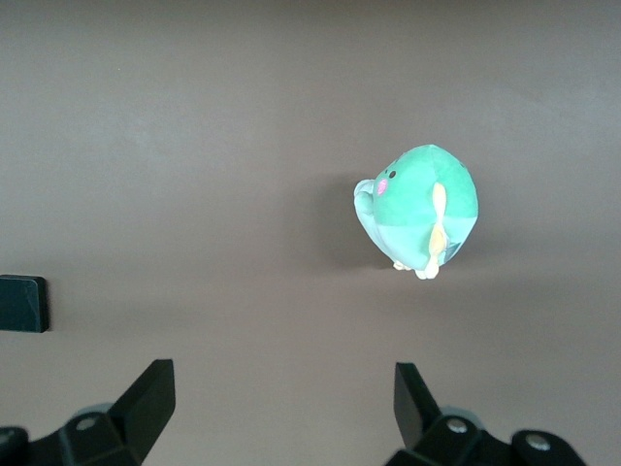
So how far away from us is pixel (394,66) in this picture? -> about 49.9 cm
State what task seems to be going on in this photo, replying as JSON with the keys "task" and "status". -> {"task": "possibly picking up an object from the flat surface with the gripper", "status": "gripper open, nothing held"}
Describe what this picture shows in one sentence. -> A teal plush toy and a dark rectangular object lie on a plain grey surface, with the two black jaws of an open gripper visible along the bottom edge.
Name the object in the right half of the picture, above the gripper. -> A teal plush toy
